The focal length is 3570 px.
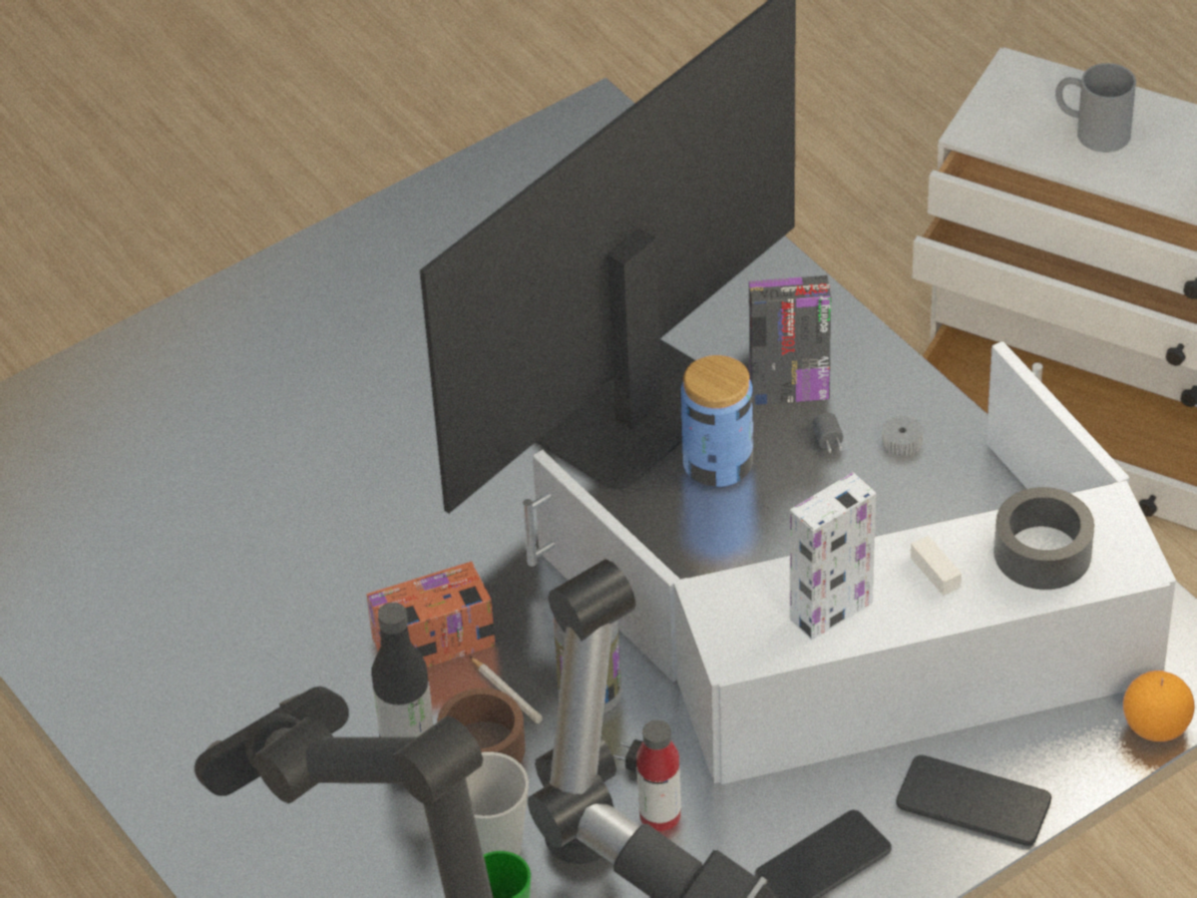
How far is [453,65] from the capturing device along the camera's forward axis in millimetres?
5659

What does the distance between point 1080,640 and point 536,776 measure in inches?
23.87

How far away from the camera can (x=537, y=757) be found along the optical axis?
3.888 meters

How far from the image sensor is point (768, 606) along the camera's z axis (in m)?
3.807

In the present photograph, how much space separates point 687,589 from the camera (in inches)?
150.66

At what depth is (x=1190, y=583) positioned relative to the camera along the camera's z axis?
4.862 meters

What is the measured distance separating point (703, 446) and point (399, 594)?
407 mm

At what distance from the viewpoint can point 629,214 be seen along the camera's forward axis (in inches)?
158.30

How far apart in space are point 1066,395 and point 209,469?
1.443 meters

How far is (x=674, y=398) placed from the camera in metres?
4.240

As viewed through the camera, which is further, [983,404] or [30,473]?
[983,404]

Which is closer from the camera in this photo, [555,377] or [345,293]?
[555,377]

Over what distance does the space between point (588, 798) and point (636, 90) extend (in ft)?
7.556

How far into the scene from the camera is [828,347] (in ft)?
13.711

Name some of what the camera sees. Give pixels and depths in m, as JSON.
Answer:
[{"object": "charger", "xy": [828, 431], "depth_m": 4.168}, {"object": "monitor", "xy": [612, 269], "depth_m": 4.034}]

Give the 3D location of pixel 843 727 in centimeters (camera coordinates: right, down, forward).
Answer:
(26.4, 30.0, 383.8)

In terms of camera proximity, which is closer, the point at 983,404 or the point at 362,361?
the point at 362,361

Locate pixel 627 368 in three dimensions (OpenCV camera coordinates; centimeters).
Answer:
(3.4, -9.3, 413.4)
